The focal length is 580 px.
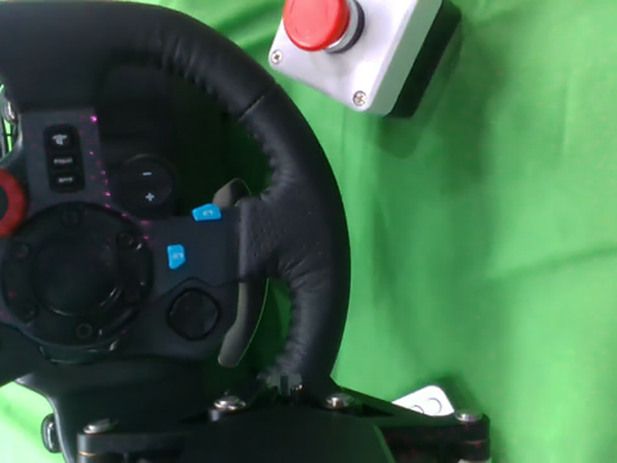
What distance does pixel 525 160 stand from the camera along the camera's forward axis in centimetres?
32.3

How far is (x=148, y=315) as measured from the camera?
0.291 metres

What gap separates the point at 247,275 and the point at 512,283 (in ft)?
0.495

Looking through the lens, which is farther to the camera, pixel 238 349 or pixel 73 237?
pixel 238 349

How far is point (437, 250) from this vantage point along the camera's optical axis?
35.2 centimetres

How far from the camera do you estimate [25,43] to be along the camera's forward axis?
25.6cm

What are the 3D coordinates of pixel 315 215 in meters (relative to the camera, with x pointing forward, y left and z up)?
(0.294, -0.004, 0.008)

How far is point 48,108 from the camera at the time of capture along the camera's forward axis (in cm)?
26.9

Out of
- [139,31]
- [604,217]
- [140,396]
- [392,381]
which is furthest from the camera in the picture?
[392,381]

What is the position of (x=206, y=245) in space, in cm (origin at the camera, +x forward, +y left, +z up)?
(29.4, 5.2, -0.7)

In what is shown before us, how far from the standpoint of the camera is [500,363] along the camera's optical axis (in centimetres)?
34.0

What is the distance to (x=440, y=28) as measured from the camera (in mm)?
325

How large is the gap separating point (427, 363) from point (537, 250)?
0.317 ft

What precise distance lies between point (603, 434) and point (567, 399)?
0.024 meters

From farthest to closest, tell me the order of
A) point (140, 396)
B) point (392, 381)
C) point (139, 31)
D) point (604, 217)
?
point (392, 381) > point (140, 396) > point (604, 217) > point (139, 31)

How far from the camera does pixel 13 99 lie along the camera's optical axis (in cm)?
26.5

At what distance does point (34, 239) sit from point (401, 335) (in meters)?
0.221

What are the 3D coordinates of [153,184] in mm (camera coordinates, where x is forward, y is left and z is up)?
(286, 77, 23)

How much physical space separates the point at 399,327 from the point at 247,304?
4.00 inches

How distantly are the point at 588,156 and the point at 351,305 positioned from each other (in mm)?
166

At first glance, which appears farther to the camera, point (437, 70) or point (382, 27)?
point (437, 70)

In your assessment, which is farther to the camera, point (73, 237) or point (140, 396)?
point (140, 396)

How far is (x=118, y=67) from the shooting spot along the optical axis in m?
0.279
